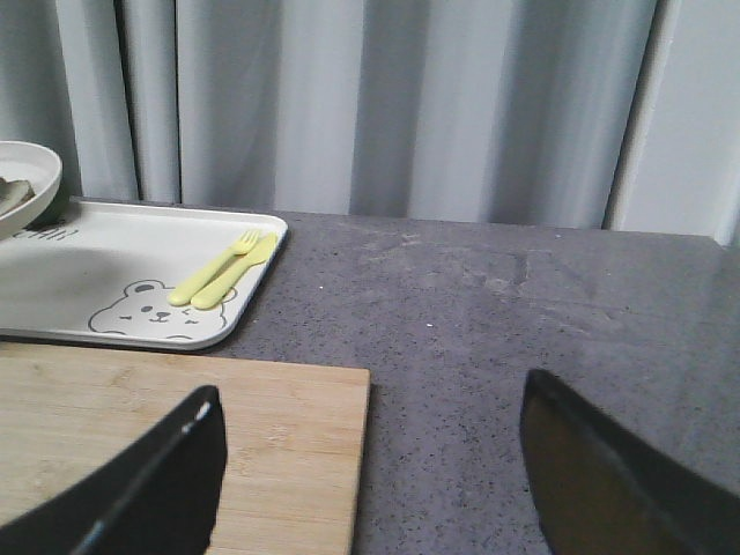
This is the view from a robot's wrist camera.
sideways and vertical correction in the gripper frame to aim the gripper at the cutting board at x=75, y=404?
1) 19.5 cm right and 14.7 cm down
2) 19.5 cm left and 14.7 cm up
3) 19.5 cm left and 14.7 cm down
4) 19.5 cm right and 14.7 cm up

3) 19.5 cm left and 14.7 cm down

